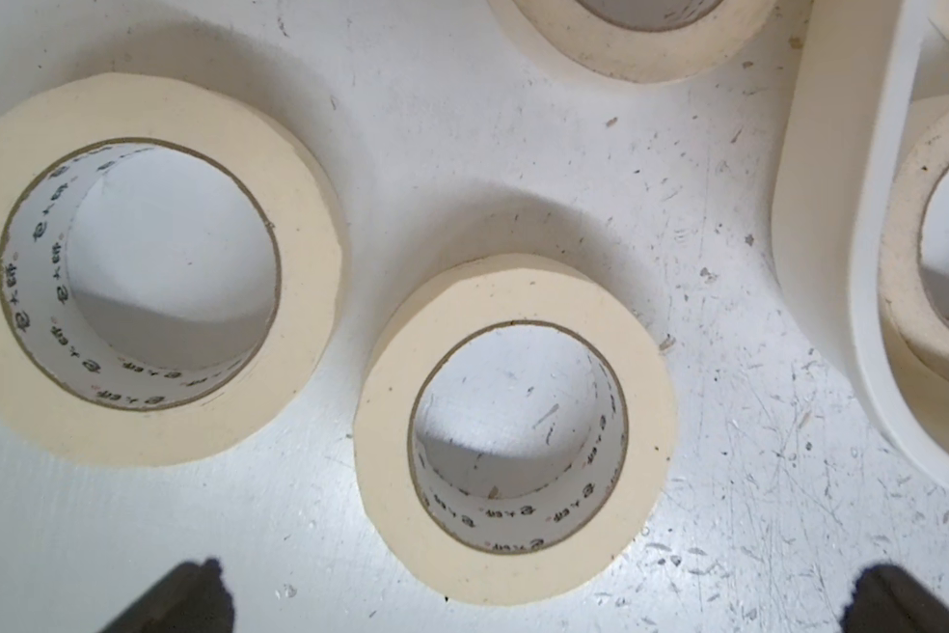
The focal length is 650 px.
1. How far from the tips of my gripper is the cream art tape roll at [109, 408]? Round it.
0.17m
